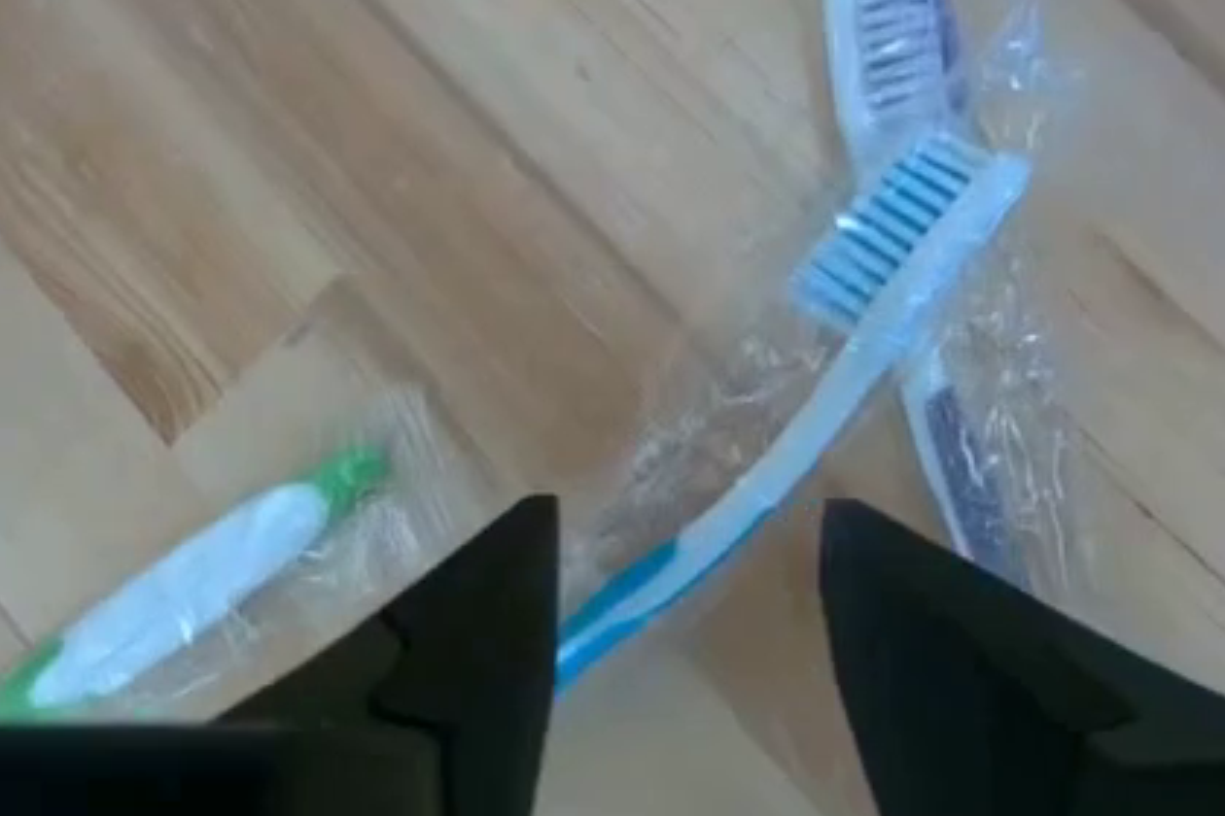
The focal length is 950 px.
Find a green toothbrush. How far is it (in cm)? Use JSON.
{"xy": [208, 587], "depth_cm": 15.6}
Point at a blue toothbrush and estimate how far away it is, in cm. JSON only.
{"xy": [838, 400], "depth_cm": 13.9}
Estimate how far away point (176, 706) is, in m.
0.158
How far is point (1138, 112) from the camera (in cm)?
13.2
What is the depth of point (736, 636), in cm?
14.2
